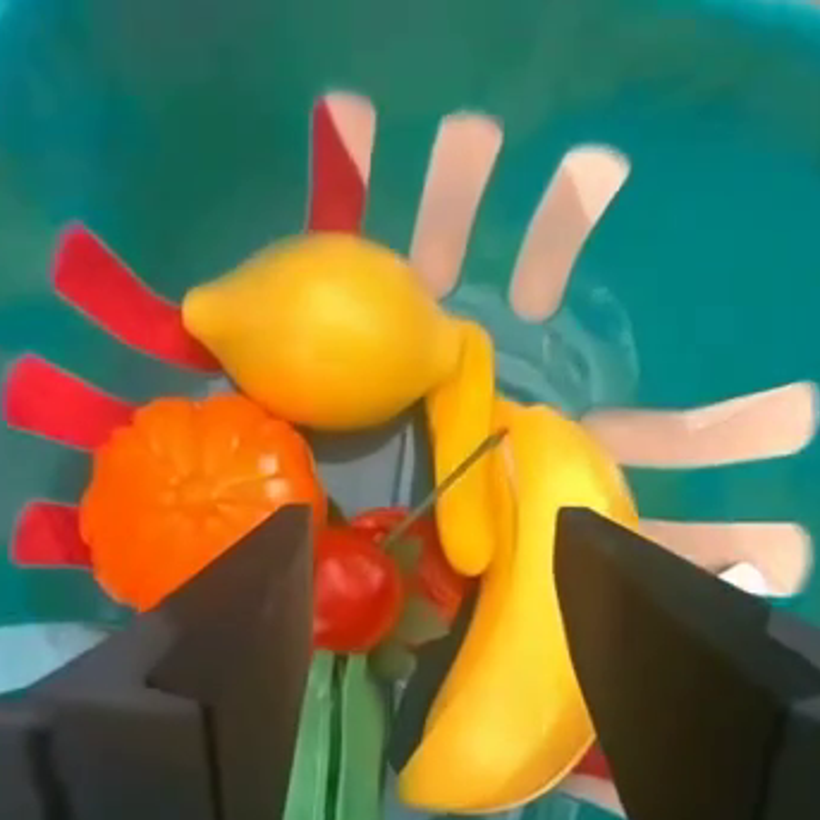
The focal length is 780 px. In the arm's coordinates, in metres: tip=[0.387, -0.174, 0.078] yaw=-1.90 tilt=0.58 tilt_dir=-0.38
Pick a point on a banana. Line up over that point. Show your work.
Banana: pixel (517, 596)
Where the gripper would land: (395, 570)
Error right in the picture: about 0.025 m
Error up in the picture: about -0.005 m
Picture right, in the arm's axes = (cos(yaw), sin(yaw)) = (cos(-1.90), sin(-1.90)) = (-0.323, -0.946)
Picture up, in the arm's axes = (-sin(yaw), cos(yaw)) = (0.946, -0.323)
Move = error right * picture right + error up * picture up = 0.025 * (-0.323, -0.946) + (-0.005) * (0.946, -0.323) = (-0.013, -0.022) m
New position = tip + move = (0.387, -0.174) + (-0.013, -0.022) = (0.374, -0.196) m
Distance to move = sqrt((-0.013)^2 + (-0.022)^2) = 0.026 m
Lined up before moving (within 0.02 m)? 0.026 >= 0.02, so no
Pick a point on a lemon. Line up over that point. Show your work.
Lemon: pixel (314, 323)
Where the gripper would land: (395, 570)
Error right in the picture: about -0.018 m
Error up in the picture: about 0.049 m
Picture right, in the arm's axes = (cos(yaw), sin(yaw)) = (cos(-1.90), sin(-1.90)) = (-0.323, -0.946)
Picture up, in the arm's axes = (-sin(yaw), cos(yaw)) = (0.946, -0.323)
Move = error right * picture right + error up * picture up = -0.018 * (-0.323, -0.946) + 0.049 * (0.946, -0.323) = (0.052, 0.001) m
New position = tip + move = (0.387, -0.174) + (0.052, 0.001) = (0.439, -0.173) m
Distance to move = sqrt(0.052^2 + 0.001^2) = 0.052 m
Lined up before moving (within 0.02 m)? 0.052 >= 0.02, so no
